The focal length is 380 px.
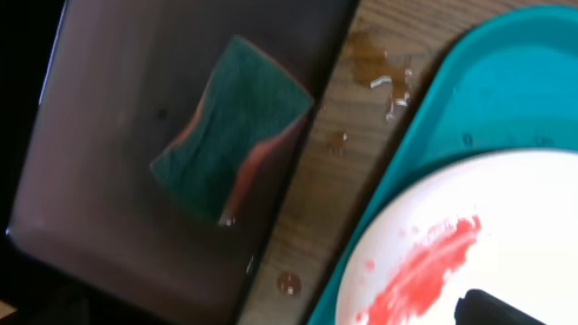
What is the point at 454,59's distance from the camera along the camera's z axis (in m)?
0.195

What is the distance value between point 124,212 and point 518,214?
231mm

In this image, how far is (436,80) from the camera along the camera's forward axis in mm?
196

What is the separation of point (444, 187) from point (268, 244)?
0.104 metres

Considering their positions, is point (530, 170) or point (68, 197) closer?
point (530, 170)

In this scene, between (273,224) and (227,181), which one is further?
(273,224)

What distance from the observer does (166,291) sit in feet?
0.794

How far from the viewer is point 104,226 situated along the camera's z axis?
24.6cm

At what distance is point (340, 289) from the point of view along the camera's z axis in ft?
0.679

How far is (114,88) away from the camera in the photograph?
9.38 inches

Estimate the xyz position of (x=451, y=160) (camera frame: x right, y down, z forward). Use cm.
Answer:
(8.8, -0.1, 21.1)

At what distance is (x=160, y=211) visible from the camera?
0.784ft

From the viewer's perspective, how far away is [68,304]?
8.4 cm

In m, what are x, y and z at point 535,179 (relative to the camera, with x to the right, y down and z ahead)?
(0.122, 0.009, 0.194)

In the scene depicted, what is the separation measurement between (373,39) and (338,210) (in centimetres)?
9.8

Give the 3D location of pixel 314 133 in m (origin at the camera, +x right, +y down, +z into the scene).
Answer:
(0.015, -0.017, 0.223)

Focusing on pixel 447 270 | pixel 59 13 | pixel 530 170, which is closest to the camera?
pixel 530 170

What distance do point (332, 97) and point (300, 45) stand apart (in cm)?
3.4

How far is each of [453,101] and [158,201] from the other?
18.3cm

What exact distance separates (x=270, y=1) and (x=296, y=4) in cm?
1.5

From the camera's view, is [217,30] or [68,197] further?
[68,197]

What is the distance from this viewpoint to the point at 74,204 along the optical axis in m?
0.248

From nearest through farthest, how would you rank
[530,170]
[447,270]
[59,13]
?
[530,170], [447,270], [59,13]
